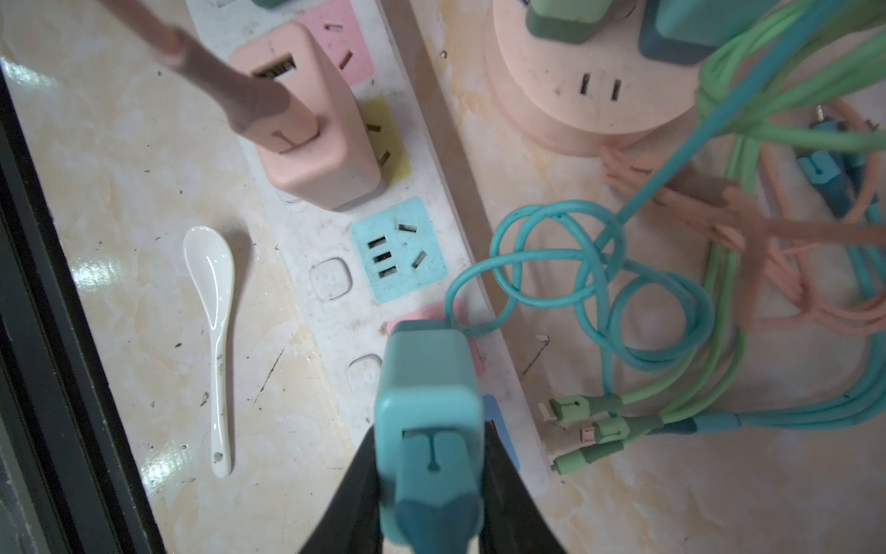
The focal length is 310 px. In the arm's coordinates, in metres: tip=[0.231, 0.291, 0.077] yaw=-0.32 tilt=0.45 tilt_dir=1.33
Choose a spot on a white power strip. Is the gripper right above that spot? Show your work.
White power strip: at (349, 320)
Where the gripper would land: (426, 440)
Error right in the image ≈ -0.034 m
Error up in the image ≈ 0.028 m
Image right, in the arm's axes = (cos(yaw), sin(yaw)) = (cos(-0.32), sin(-0.32)) = (0.949, -0.315)
Image up, in the arm's axes = (-sin(yaw), cos(yaw)) = (0.315, 0.949)
Move = error right · image right + error up · image up = -0.034 · (0.949, -0.315) + 0.028 · (0.315, 0.949) = (-0.023, 0.037) m
Target = tip + move = (0.231, 0.291) + (-0.023, 0.037) = (0.208, 0.328) m
Length of the move = √((-0.023)² + 0.037²) = 0.044 m
Lined up (within 0.02 m)? 0.044 ≥ 0.02, so no
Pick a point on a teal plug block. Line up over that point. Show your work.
Teal plug block: at (429, 400)
Where the gripper would land: (426, 440)
Error right in the image ≈ 0.002 m
Error up in the image ≈ 0.022 m
Image right, in the arm's axes = (cos(yaw), sin(yaw)) = (cos(-0.32), sin(-0.32)) = (0.949, -0.315)
Image up, in the arm's axes = (-sin(yaw), cos(yaw)) = (0.315, 0.949)
Move = error right · image right + error up · image up = 0.002 · (0.949, -0.315) + 0.022 · (0.315, 0.949) = (0.009, 0.020) m
Target = tip + move = (0.231, 0.291) + (0.009, 0.020) = (0.240, 0.311) m
Length of the move = √(0.009² + 0.020²) = 0.022 m
Already lined up (within 0.02 m)? 0.022 ≥ 0.02, so no
